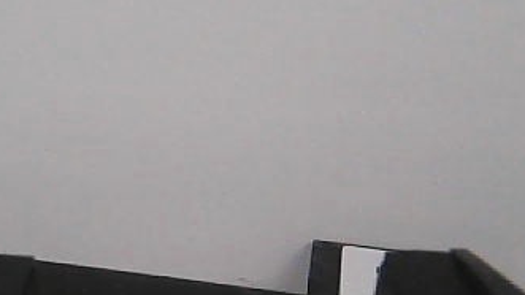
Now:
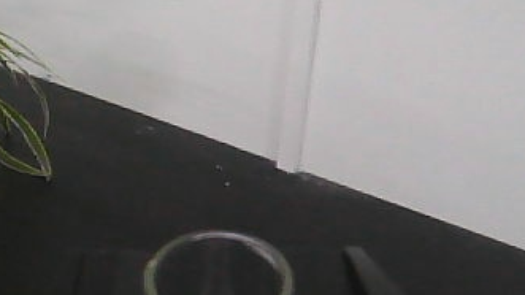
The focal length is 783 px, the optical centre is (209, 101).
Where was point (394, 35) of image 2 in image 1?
[11, 95]
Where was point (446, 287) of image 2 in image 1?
out of view
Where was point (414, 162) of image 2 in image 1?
[55, 215]
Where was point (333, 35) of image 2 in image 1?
out of view
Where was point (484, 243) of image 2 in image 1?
[131, 279]
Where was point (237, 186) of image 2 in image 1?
out of view
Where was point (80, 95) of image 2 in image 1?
out of view
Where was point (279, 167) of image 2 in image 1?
out of view
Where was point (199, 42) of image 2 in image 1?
out of view
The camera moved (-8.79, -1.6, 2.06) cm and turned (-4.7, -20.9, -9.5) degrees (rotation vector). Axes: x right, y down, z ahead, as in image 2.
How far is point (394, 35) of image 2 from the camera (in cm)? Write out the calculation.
Match in image 1: (11, 95)
Lens distortion: small
Without the rotation = (11, 95) rotated by (4.7, 20.9, 9.5) degrees = (309, 23)
Disparity in x = 309 - 394 = -85 px
Pixels from centre = 309 - 209 = 100 px
Depth = (focal length * move right - pixels from centre * move ahead) / disparity = (783 * (-8.79) - 100 * 2.06) / (-85) = (-6882.57 - 206) / (-85) = -7088.57 / (-85) = 83.4 cm
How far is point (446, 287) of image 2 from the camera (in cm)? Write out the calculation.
Match in image 1: out of view, so can't triangulate
Estimated depth ≈ 76.4 cm
